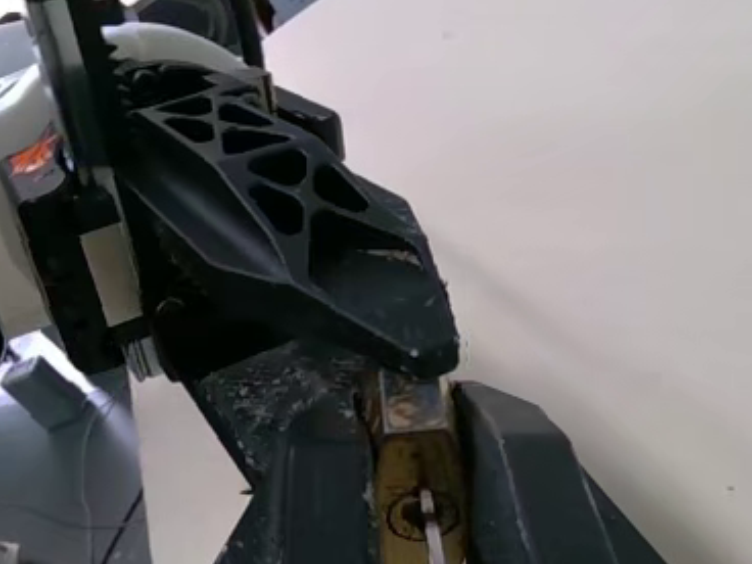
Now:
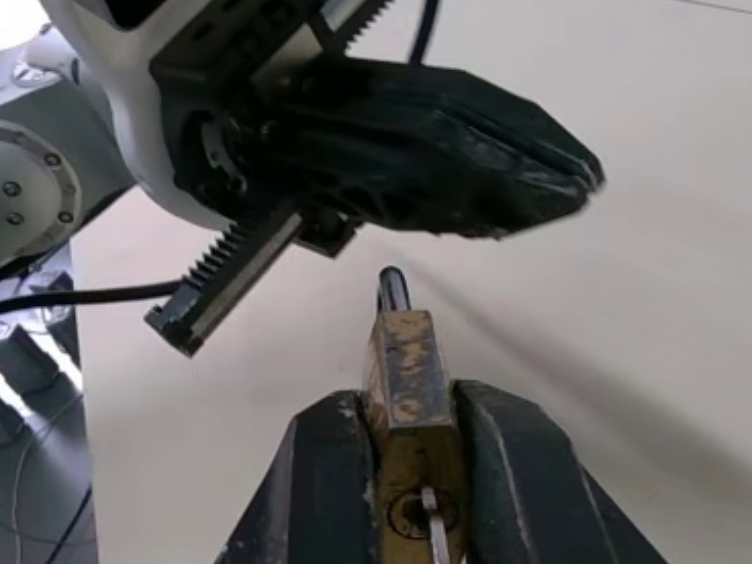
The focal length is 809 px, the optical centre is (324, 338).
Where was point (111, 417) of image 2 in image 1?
[155, 399]
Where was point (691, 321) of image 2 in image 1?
out of view
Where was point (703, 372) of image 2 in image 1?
out of view
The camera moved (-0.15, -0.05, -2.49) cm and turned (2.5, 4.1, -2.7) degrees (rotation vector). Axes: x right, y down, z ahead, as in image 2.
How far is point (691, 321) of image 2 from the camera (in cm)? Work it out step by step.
In image 1: out of view, so can't triangulate
Depth ≈ 25.9 cm
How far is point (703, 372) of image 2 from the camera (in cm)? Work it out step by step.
In image 1: out of view, so can't triangulate
Depth ≈ 24.2 cm
